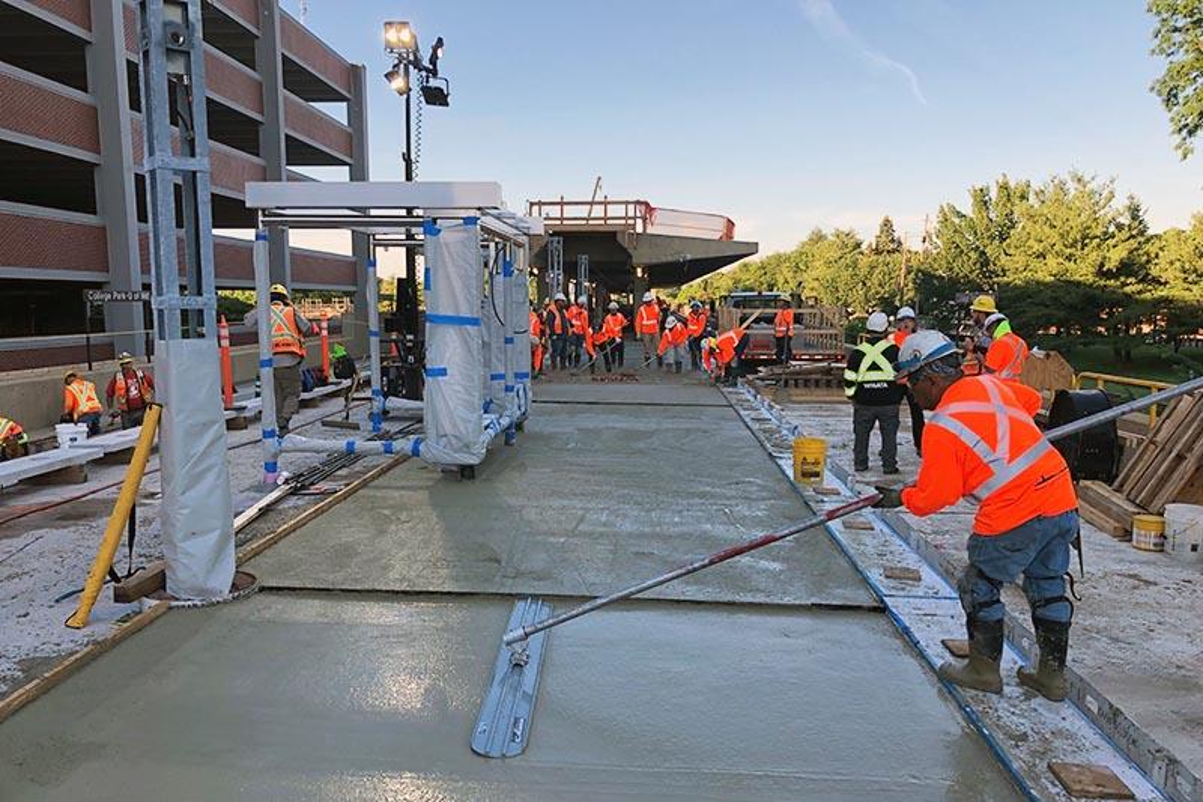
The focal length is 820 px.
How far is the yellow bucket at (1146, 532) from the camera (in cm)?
596.5
